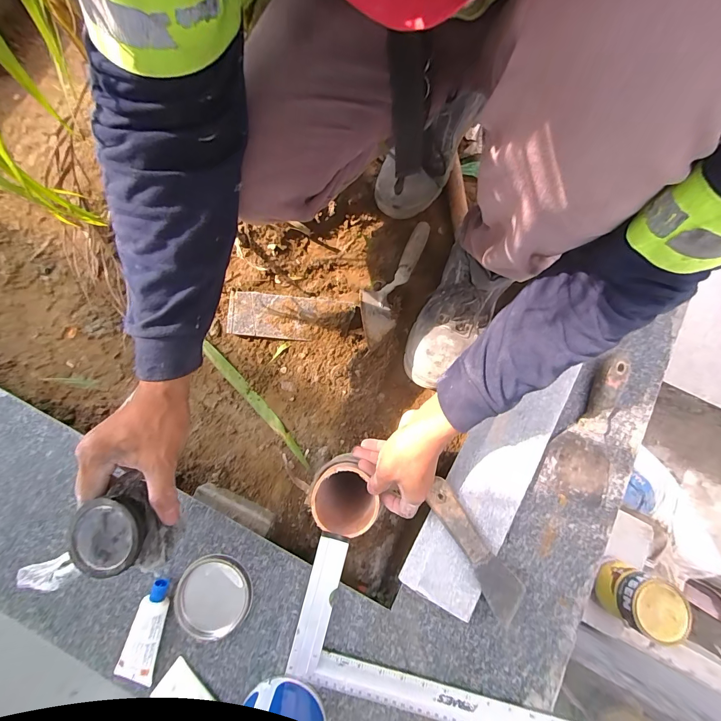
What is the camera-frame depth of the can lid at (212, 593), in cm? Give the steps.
Opposite edges: (212, 554), (212, 641)
True span parallel to the image plane ≈ 10.4 cm
Span in the image = 641 − 554 = 87 px
Focal length ≈ 340 px
Distance = focal length × true span / span in the image = 340 × 10.4 / 87 = 40.6 cm
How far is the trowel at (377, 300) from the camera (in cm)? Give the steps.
Opposite edges: (419, 222), (371, 350)
True span parallel to the image plane ≈ 22.3 cm
Span in the image = √((419 − 371)² + (350 − 222)²) = 137 px
Distance = focal length × true span / span in the image = 340 × 22.3 / 137 = 55.3 cm
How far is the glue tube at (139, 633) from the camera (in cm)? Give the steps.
Opposite edges: (169, 580), (131, 681)
True span parallel to the image plane ≈ 12.6 cm
Span in the image = √((169 − 131)² + (681 − 580)²) = 108 px
Distance = focal length × true span / span in the image = 340 × 12.6 / 108 = 39.7 cm
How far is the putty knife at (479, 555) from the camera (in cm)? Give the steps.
Opposite edges: (435, 477), (516, 612)
True span parallel to the image plane ≈ 18.6 cm
Span in the image = √((516 − 435)² + (612 − 477)²) = 157 px
Distance = focal length × true span / span in the image = 340 × 18.6 / 157 = 40.3 cm
